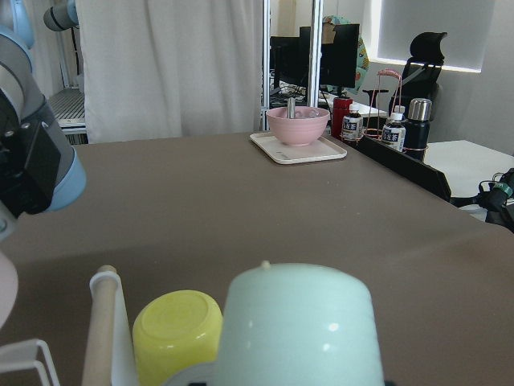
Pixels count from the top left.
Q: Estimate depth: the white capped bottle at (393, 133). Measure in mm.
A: ~1050 mm
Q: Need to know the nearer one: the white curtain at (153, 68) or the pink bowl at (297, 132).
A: the pink bowl
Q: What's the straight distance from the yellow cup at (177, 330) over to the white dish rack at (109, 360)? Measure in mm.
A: ~44 mm
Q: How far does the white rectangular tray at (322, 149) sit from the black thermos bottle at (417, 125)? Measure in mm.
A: ~276 mm
